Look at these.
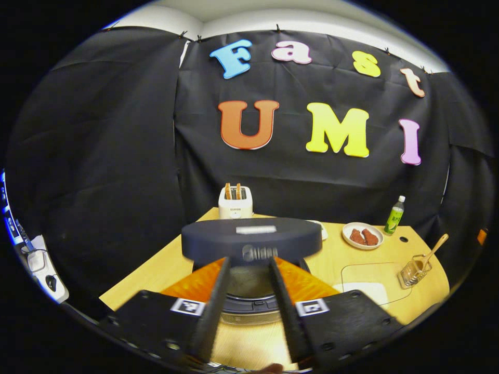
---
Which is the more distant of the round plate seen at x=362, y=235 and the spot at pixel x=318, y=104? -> the spot at pixel x=318, y=104
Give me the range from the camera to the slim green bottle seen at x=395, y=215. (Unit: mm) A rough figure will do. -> approx. 500 millimetres
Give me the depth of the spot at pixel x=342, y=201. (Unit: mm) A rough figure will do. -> approx. 774 millimetres
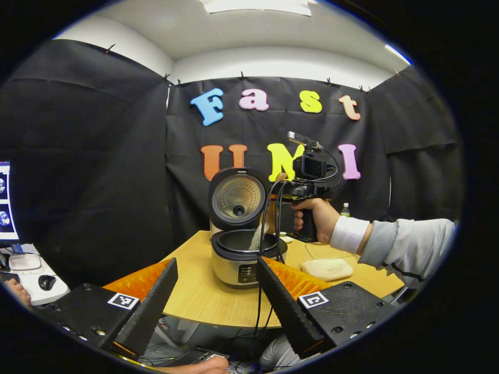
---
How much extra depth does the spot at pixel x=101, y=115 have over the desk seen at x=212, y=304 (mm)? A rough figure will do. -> approx. 187 millimetres
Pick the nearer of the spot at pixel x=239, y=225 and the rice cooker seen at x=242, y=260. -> the rice cooker seen at x=242, y=260
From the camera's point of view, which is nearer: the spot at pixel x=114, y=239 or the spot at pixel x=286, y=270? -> the spot at pixel x=286, y=270
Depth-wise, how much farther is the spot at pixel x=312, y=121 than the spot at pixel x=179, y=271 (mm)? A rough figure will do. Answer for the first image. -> approx. 323 millimetres
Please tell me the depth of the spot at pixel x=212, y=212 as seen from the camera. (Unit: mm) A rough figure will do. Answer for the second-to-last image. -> approx. 837 millimetres
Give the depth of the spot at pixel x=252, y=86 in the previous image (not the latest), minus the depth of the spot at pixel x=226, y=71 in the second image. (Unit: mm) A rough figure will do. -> -472 millimetres
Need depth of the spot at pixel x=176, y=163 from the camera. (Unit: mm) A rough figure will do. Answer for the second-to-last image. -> approx. 884 millimetres
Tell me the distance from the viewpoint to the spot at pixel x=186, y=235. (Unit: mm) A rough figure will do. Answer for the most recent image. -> approx. 1082 millimetres
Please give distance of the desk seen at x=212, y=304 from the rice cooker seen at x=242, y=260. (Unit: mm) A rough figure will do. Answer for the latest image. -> approx. 172 millimetres
